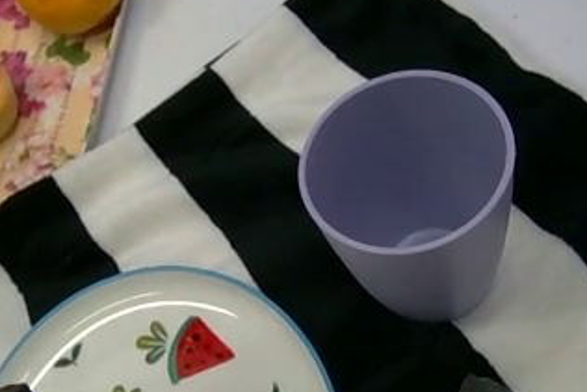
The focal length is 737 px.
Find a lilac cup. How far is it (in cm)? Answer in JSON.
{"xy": [407, 190], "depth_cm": 33.1}
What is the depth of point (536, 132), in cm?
35.1
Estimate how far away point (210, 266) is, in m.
0.395
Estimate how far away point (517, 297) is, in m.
0.333
